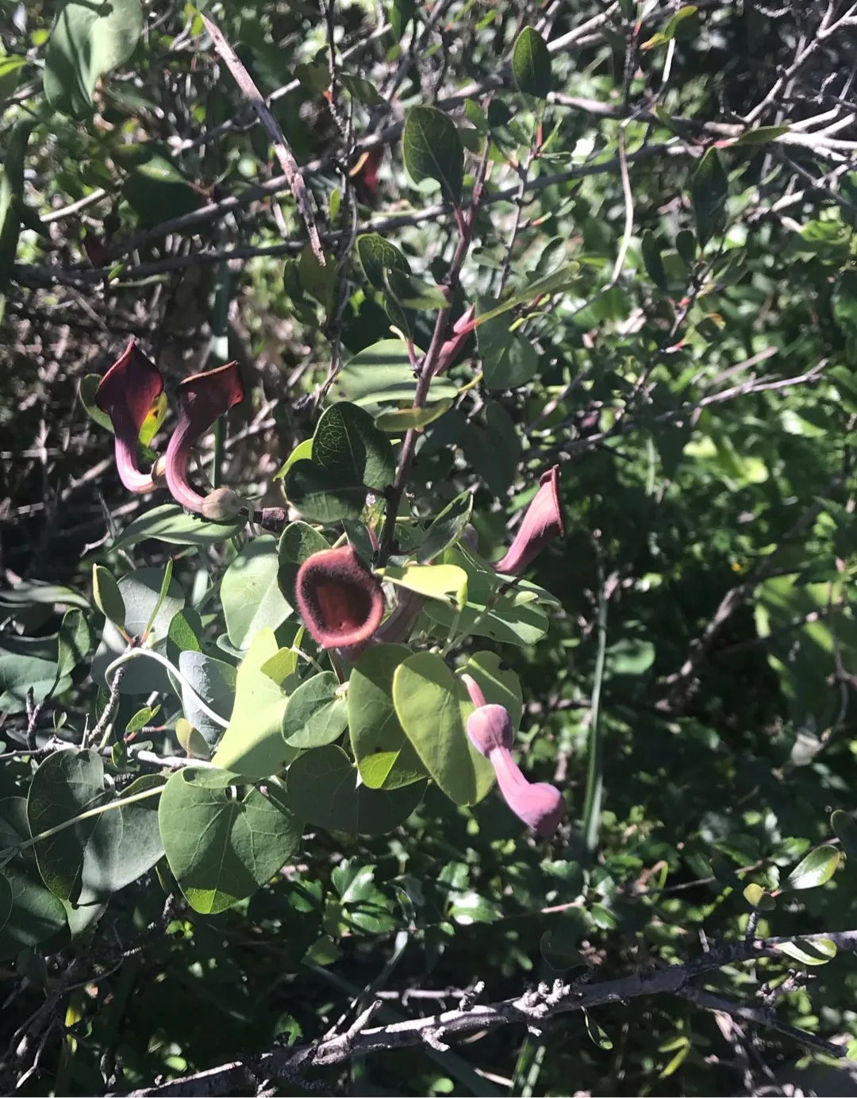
depth reading for the pipevine flower located at x=507, y=768	230mm
depth reading for the green leaf located at x=440, y=726	238mm
depth reading for pixel x=434, y=820	447mm
depth reading for the small dark leaf located at x=531, y=63	344mm
depth reading for the pink curved flower tube located at x=129, y=410	287mm
depth reading for pixel x=0, y=919	286mm
